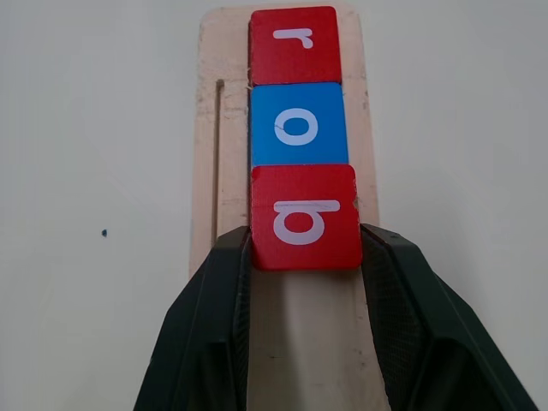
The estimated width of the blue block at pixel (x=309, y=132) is 0.030 m.
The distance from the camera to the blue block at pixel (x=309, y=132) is 0.106 m.
